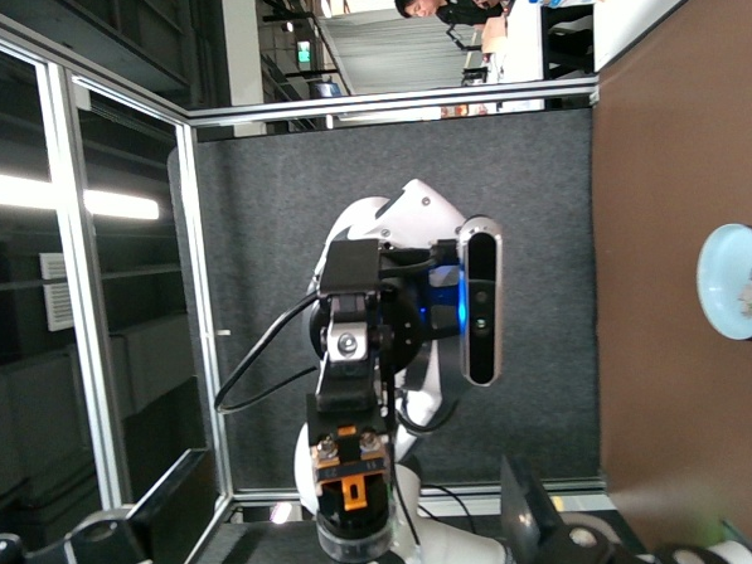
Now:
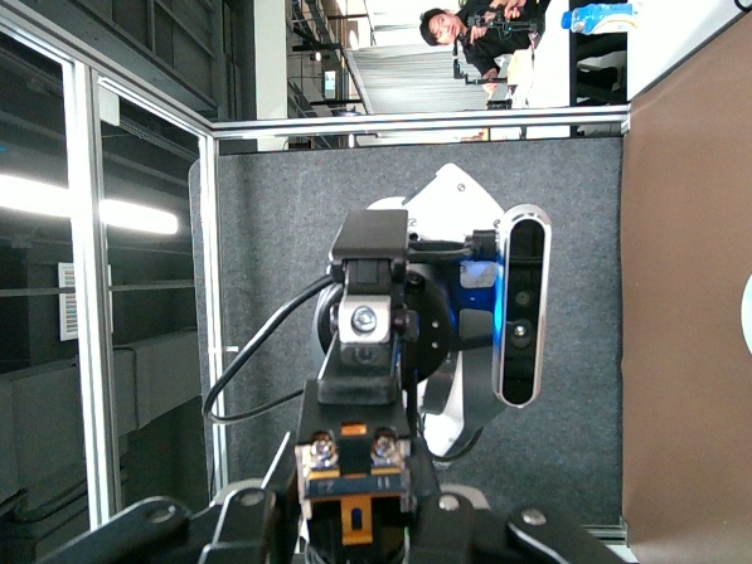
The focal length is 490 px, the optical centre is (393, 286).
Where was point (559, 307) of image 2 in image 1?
[537, 276]
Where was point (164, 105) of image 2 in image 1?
[137, 97]
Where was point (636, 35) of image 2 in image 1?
[601, 8]
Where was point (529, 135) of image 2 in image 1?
[502, 109]
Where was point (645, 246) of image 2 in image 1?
[615, 214]
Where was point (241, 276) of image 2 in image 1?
[227, 261]
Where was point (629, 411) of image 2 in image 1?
[604, 371]
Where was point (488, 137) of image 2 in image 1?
[462, 113]
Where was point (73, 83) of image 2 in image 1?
[48, 84]
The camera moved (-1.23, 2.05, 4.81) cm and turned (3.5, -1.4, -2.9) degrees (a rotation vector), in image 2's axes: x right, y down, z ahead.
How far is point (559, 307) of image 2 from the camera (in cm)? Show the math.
Match in image 1: (537, 276)
Lens distortion: small
With the camera's turn undone = (537, 276) rotated by (-3.5, 1.4, 2.9) degrees = (550, 314)
Disparity in x = 550 - 559 = -9 px, too small to triangulate
Estimated depth ~ 140.1 cm
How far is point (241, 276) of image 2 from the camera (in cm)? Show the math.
Match in image 1: (227, 261)
Lens distortion: small
With the camera's turn undone = (227, 261) rotated by (-3.5, 1.4, 2.9) degrees = (241, 283)
Disparity in y = 283 - 276 = 7 px, too small to triangulate
Estimated depth ~ 149.2 cm
